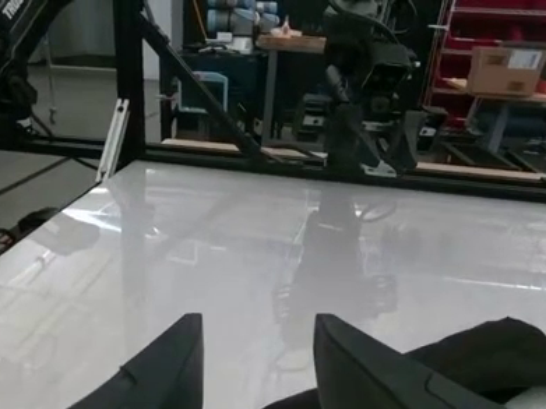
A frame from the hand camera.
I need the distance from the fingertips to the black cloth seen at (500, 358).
27.4 centimeters in a straight line.

